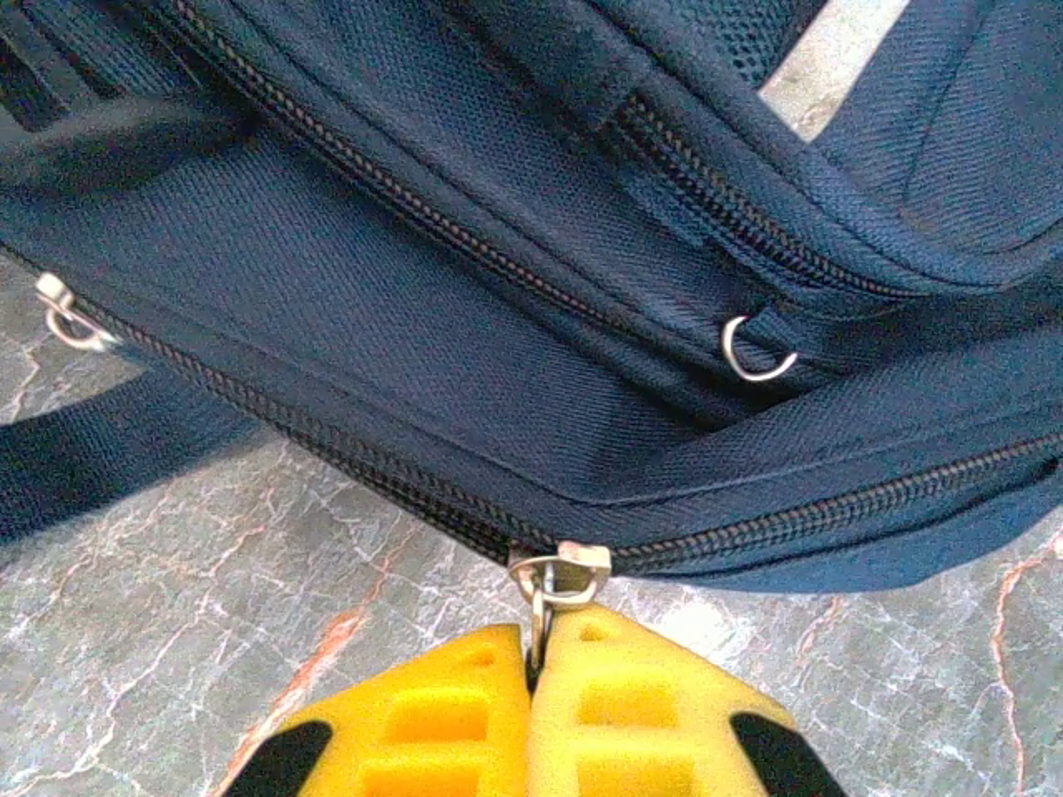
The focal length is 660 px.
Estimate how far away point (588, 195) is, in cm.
9.2
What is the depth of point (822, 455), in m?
0.094
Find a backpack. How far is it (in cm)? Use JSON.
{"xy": [681, 286], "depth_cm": 9.6}
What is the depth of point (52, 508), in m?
0.139
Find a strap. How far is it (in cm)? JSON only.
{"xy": [87, 455], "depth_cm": 14.1}
